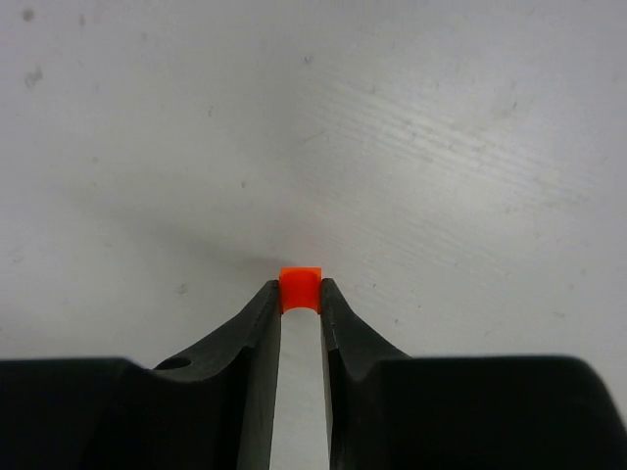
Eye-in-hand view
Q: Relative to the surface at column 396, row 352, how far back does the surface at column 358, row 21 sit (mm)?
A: 92 millimeters.
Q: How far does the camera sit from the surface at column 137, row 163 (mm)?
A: 182 millimeters.
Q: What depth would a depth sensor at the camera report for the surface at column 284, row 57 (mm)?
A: 174 millimeters.
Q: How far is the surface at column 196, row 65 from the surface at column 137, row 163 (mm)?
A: 53 millimeters.
